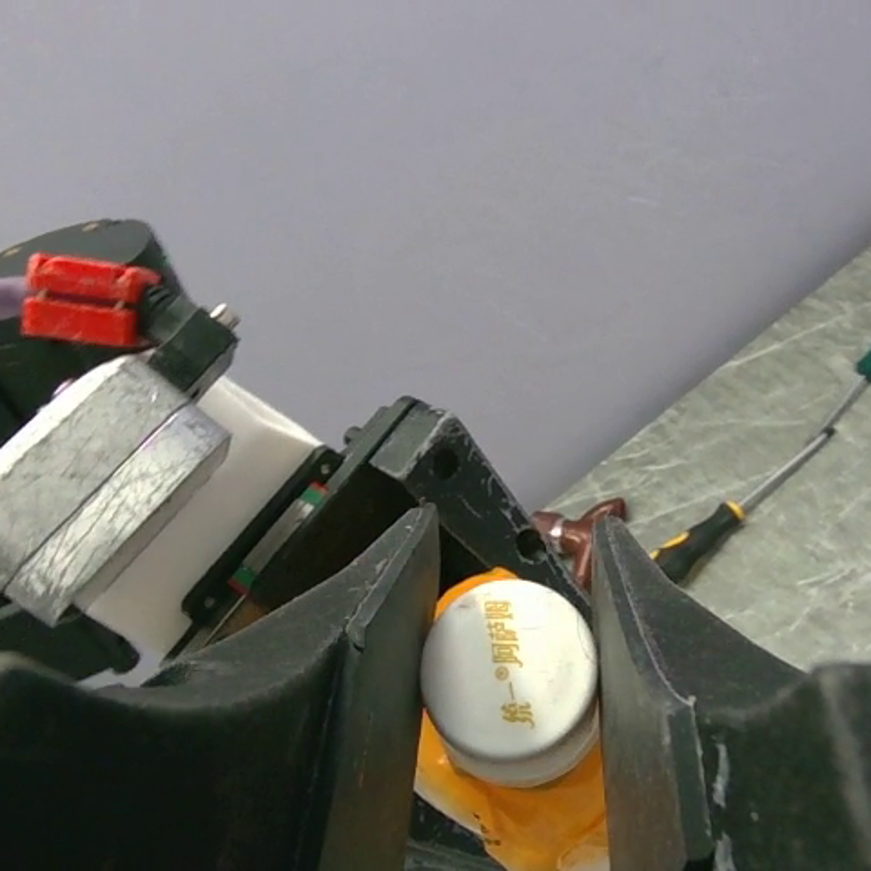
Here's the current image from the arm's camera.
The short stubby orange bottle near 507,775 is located 44 millimetres from the end effector's fingertips.
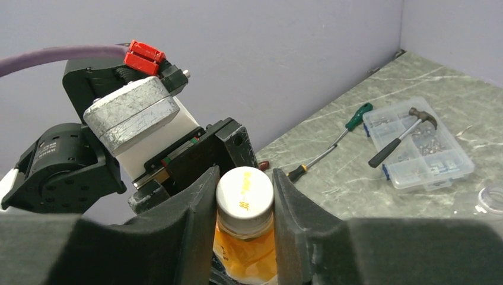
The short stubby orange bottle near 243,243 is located 38 millimetres from the end effector's fingertips.
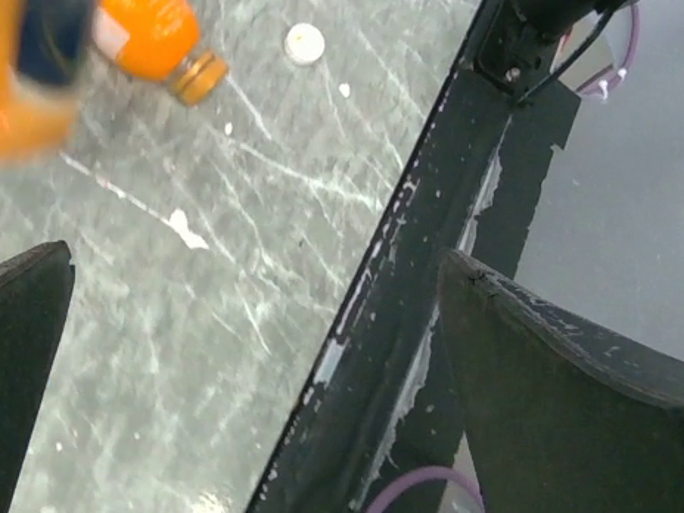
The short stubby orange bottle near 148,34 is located 297 millimetres from the end effector's fingertips.
